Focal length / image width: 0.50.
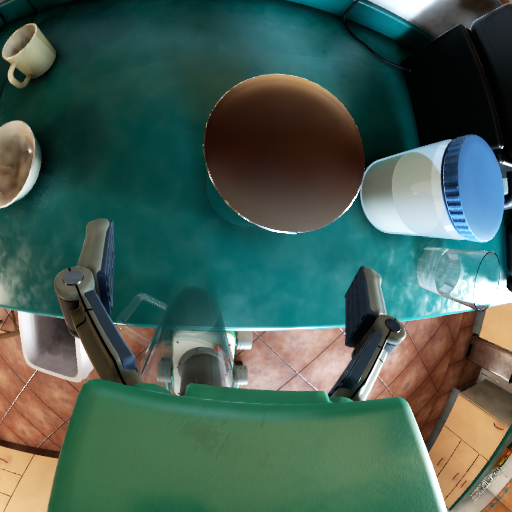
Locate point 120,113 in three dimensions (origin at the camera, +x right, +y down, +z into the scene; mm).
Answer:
(-214, -226, 325)

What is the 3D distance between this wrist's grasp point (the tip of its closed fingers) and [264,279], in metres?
0.280

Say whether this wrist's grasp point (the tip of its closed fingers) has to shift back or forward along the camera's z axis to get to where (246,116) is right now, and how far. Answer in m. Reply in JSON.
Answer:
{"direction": "forward", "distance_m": 0.041}

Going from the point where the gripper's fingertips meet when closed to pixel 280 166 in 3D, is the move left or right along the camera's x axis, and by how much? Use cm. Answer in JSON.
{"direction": "right", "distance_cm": 2.6}

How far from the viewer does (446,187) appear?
0.755 feet

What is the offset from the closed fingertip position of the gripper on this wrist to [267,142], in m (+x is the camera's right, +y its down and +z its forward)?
(0.017, -0.085, 0.047)

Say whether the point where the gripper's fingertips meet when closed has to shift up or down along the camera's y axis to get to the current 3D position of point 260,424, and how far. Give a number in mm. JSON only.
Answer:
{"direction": "down", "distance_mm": 26}

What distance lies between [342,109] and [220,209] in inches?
6.65

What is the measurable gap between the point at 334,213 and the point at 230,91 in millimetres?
122

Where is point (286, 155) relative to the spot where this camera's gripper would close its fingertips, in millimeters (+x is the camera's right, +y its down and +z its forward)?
(31, -76, 51)

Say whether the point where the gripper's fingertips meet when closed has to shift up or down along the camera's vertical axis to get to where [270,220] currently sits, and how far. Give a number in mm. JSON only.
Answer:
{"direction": "up", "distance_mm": 28}

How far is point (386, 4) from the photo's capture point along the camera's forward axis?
30.1 cm

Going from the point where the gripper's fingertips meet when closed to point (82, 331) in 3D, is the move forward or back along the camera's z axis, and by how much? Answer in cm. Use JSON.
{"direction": "back", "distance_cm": 6.3}

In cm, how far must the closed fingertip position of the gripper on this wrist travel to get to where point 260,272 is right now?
27.6

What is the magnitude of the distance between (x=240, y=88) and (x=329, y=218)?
0.121m

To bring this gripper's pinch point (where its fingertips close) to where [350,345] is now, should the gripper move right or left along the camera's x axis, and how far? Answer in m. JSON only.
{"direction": "right", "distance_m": 0.052}

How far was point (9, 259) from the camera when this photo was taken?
0.310 meters

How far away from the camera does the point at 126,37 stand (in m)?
0.300

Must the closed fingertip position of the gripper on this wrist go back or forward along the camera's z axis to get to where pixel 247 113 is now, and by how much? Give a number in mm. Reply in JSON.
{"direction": "forward", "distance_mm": 41}

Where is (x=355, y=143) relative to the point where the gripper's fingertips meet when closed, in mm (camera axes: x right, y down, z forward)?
(90, -95, 60)
